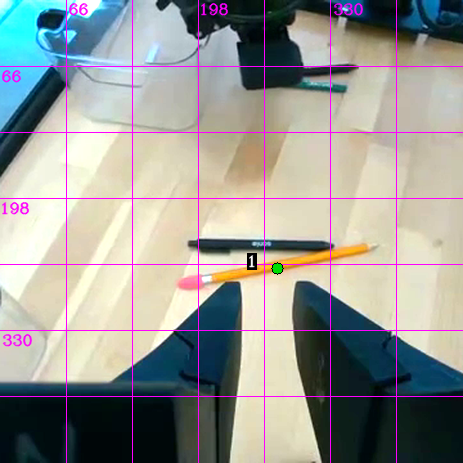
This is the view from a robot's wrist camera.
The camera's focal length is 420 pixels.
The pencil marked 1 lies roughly 30.0cm from the fingertips.
